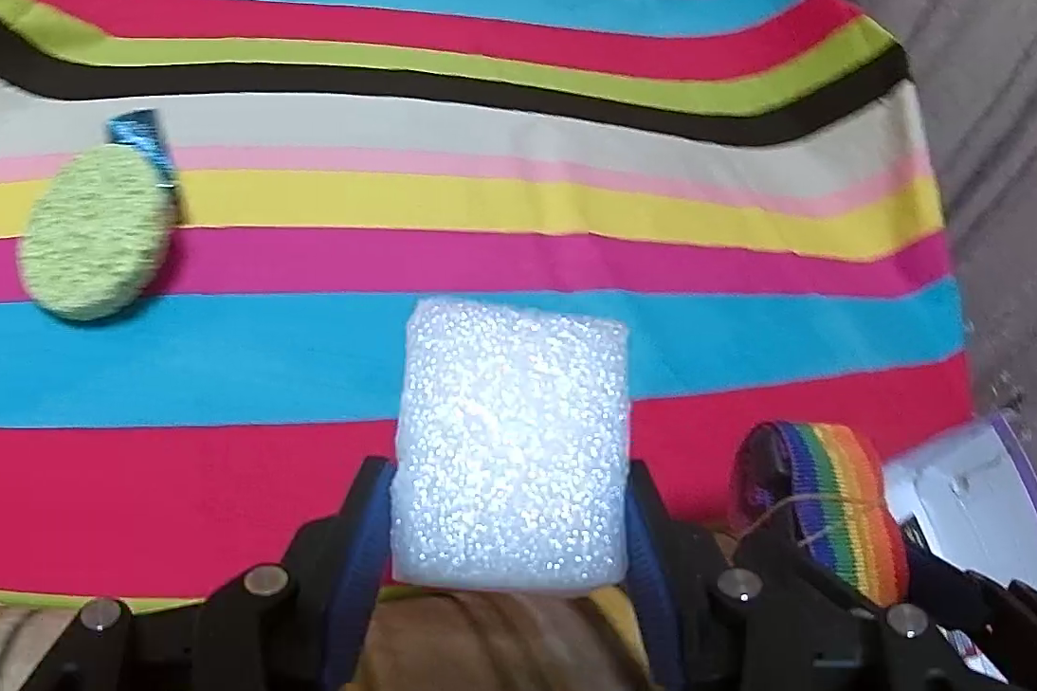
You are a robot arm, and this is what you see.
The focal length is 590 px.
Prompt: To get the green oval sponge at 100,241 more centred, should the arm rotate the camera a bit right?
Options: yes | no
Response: no

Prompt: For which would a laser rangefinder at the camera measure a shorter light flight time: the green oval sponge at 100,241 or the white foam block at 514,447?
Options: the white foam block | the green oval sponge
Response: the white foam block

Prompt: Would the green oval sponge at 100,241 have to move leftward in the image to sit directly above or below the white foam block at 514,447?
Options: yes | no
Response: no

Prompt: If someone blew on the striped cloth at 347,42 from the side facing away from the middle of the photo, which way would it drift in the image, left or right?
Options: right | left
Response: right

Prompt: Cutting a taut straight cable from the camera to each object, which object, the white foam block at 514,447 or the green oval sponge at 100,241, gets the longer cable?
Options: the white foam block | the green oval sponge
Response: the green oval sponge

